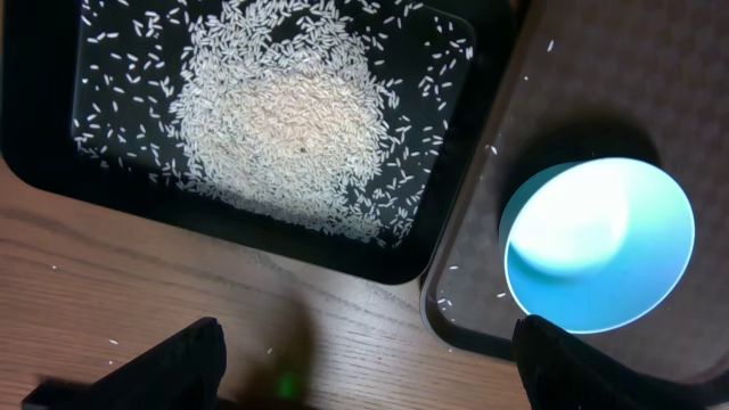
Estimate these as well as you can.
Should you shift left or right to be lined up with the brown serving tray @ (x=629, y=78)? Right.
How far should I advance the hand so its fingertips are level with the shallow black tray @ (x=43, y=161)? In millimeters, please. ~158 millimeters.
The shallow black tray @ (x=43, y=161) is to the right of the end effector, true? Nope.
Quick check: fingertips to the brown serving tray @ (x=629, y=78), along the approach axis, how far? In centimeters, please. ~19.0 centimeters.
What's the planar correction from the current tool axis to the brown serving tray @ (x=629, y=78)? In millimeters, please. Right: 178 millimeters, then up: 41 millimeters.
